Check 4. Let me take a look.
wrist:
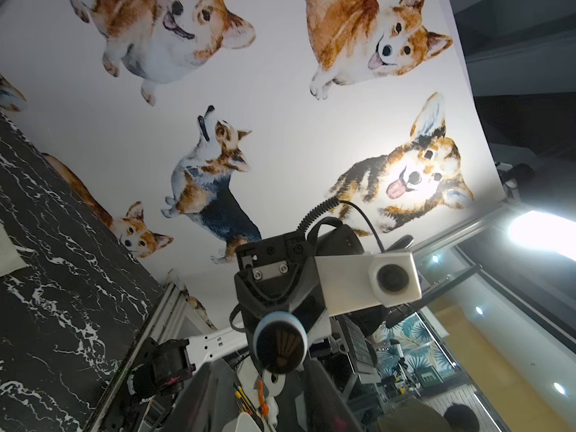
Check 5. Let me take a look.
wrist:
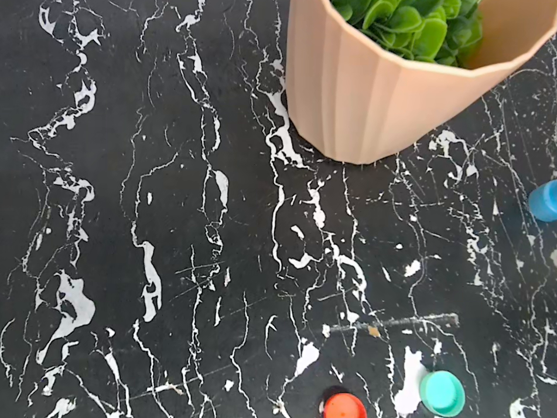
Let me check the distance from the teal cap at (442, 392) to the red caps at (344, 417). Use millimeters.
67 mm

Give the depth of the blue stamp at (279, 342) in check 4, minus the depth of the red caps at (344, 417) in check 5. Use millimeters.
-107 mm

